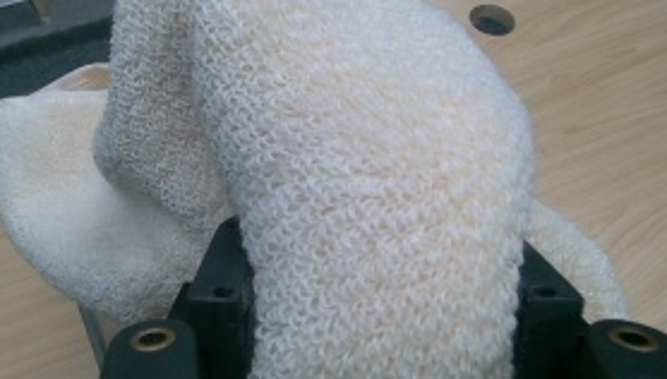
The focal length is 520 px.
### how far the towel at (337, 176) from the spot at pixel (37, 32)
1546 mm.

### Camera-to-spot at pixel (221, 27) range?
87 mm.

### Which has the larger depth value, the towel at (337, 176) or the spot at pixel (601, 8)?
The spot at pixel (601, 8).

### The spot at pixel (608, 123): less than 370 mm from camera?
Nope.

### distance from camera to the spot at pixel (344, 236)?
78 mm.

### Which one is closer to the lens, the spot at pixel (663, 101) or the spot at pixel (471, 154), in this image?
The spot at pixel (471, 154).

